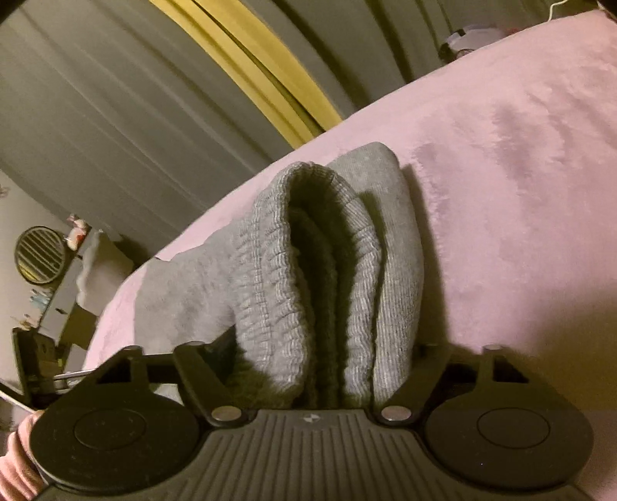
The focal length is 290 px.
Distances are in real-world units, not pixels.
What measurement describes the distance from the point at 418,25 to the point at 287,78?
55.6 centimetres

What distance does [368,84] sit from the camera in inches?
37.66

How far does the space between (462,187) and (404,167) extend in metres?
0.06

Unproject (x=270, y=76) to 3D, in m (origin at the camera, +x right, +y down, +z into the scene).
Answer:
(-0.164, -0.704, 0.937)

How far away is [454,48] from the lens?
75.4cm

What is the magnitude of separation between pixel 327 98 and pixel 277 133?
252 millimetres

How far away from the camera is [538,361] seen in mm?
97

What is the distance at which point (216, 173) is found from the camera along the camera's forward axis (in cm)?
125.0

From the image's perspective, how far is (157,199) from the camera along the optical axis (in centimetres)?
136.3

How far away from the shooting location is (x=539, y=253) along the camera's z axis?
12.1 cm

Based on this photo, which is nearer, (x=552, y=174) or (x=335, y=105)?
(x=552, y=174)

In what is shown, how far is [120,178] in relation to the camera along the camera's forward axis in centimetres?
124.1

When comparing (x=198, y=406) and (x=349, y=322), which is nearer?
(x=198, y=406)

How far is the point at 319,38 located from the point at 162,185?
1.02 m

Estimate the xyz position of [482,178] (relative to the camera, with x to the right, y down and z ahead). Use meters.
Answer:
(0.117, -0.056, 0.169)

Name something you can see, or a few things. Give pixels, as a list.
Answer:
- round fan (41,254)

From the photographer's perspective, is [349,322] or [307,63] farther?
[307,63]

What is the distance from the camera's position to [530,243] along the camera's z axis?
12.6cm
